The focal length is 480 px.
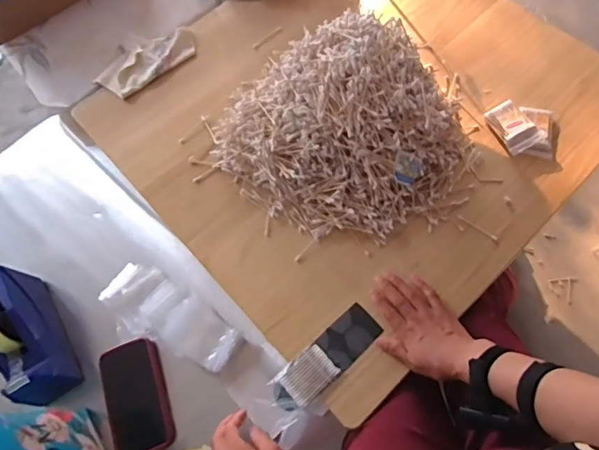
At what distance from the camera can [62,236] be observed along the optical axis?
3.711ft

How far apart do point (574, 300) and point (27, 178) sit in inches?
52.47

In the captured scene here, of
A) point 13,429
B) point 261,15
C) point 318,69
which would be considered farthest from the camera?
point 261,15

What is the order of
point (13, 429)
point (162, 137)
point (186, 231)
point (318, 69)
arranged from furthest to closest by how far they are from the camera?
point (162, 137) → point (186, 231) → point (318, 69) → point (13, 429)

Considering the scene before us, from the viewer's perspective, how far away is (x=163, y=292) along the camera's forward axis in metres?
0.858

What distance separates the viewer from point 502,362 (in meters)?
0.555

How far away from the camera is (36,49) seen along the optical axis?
1061 mm

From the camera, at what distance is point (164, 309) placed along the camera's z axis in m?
0.833

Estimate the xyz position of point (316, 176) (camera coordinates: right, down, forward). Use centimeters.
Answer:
(2.9, -8.0, 77.5)

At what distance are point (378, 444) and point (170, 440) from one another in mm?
331

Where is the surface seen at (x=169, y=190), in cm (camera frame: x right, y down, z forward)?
(-22.3, -6.1, 87.4)

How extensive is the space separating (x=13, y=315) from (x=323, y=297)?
0.466 m

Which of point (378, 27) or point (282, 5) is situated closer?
point (378, 27)

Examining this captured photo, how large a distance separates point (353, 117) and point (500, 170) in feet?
0.887

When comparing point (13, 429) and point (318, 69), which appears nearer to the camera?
point (13, 429)

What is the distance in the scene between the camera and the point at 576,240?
48.04 inches

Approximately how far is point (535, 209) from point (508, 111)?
18.5 centimetres

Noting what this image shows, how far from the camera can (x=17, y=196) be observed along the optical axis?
1.107 m

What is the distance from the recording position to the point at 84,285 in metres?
1.059

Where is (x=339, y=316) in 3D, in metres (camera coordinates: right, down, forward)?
(0.064, 0.137, 0.723)

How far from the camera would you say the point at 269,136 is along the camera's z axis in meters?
0.790

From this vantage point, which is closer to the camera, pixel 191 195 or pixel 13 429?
pixel 13 429

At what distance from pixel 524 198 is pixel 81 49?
93.3 centimetres
